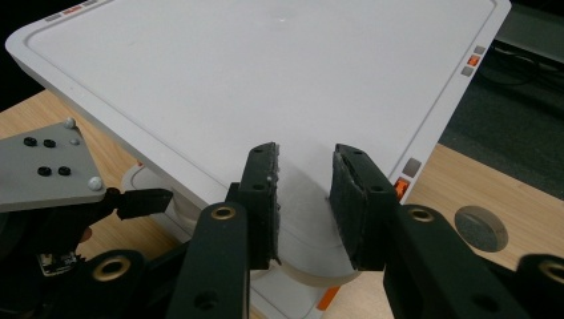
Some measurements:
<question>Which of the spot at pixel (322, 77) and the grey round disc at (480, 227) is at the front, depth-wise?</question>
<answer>The spot at pixel (322, 77) is closer to the camera.</answer>
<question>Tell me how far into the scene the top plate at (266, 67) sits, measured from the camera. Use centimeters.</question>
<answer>Looks like 17 centimeters.</answer>
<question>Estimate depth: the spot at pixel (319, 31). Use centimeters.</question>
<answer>Somewhere near 19 centimeters.</answer>
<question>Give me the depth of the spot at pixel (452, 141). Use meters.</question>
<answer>Looks like 1.17 meters.</answer>
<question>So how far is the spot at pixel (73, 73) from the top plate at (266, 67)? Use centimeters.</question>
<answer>10 centimeters or so.</answer>
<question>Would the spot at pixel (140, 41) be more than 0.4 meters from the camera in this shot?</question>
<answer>No.</answer>
